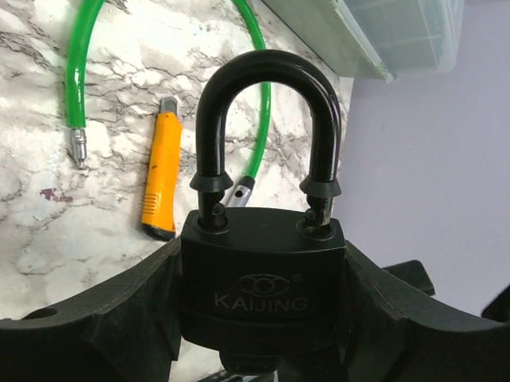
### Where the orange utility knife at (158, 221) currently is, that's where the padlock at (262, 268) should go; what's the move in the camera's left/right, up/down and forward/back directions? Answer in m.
left 0.108, up 0.001 and forward 0.226

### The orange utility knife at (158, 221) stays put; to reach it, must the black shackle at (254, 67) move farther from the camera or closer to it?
farther

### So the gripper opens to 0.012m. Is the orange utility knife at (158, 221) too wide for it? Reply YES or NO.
YES

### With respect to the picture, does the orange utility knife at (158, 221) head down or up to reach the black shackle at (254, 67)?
up

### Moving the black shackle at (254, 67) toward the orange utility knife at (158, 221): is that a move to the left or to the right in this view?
left

